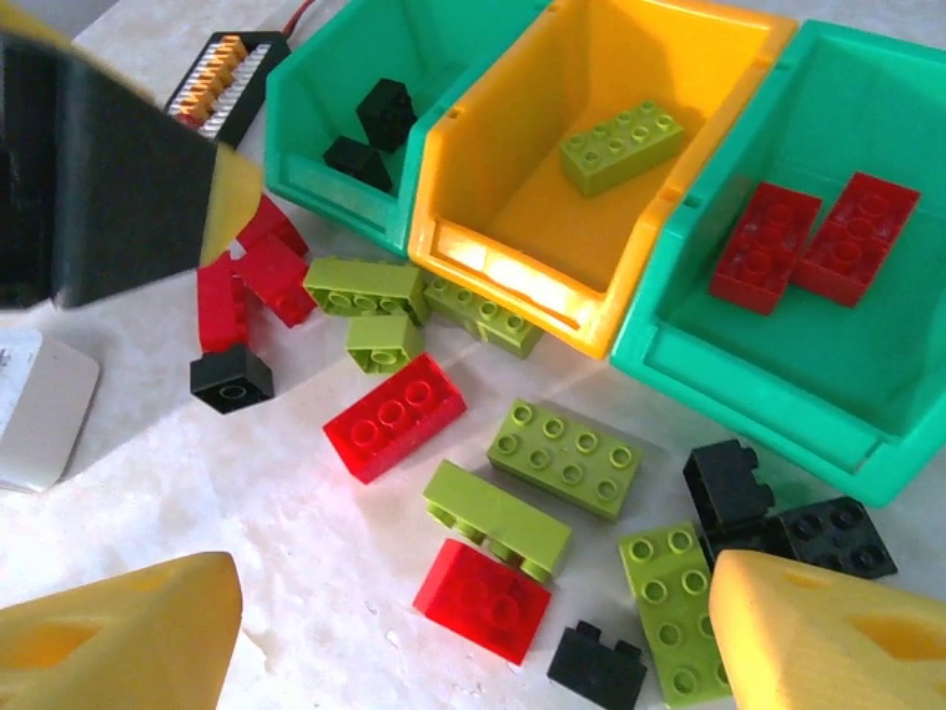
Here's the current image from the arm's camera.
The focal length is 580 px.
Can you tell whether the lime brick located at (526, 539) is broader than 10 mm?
yes

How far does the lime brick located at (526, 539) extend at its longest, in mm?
64 mm

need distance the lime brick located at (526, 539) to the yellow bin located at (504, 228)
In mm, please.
184 mm

